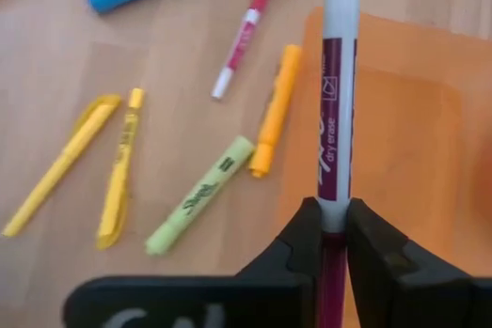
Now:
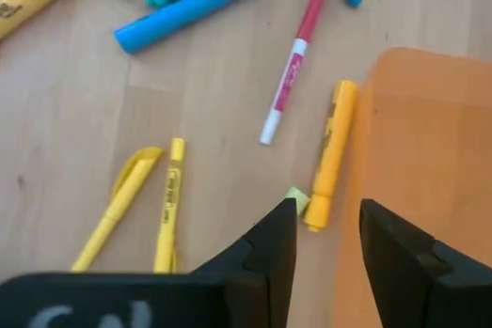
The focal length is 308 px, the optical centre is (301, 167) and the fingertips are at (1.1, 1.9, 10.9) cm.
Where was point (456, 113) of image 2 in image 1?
[393, 81]
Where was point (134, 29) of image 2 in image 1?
out of view
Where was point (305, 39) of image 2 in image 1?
[258, 9]
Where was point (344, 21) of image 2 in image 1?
out of view
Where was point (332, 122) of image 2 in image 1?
[277, 80]
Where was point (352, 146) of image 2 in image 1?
[295, 101]
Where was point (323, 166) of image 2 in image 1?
[268, 118]
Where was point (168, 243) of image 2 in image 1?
[120, 181]
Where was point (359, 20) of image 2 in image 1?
out of view
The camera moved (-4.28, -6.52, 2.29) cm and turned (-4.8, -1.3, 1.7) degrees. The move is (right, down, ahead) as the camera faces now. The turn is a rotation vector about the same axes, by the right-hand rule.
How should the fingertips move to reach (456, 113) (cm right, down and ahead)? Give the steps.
Same point in image 1: (393, 81)
Lens distortion: small
Corrected for the turn = (393, 81) rotated by (4.8, 1.3, -1.7) degrees = (400, 49)
Parallax in y = 49 - 113 = -64 px
Pixels from centre = 49 - 167 = -118 px
Depth = (focal length * move down - pixels from centre * move ahead) / parallax = (308 * (-6.52) - (-118) * 2.29) / (-64) = (-2008.16 - (-270.22)) / (-64) = -1737.94 / (-64) = 27.2 cm
Right of the camera ≈ 13.8 cm
Down from the camera ≈ -4.9 cm
Offset = (right, down, depth) - fingertips = (13.8, -4.9, 27.2) - (1.1, 1.9, 10.9) = (12.7, -6.8, 16.3) cm
Between the fingers? no
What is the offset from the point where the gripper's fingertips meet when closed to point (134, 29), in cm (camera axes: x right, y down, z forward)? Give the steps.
Same point in image 1: out of view, so can't triangulate
Estimated depth ≈ 22.9 cm
Right of the camera ≈ -12.6 cm
Down from the camera ≈ -10.4 cm
Offset = (right, down, depth) - fingertips = (-12.6, -10.4, 22.9) - (1.1, 1.9, 10.9) = (-13.7, -12.3, 12.0) cm
Between the fingers? no
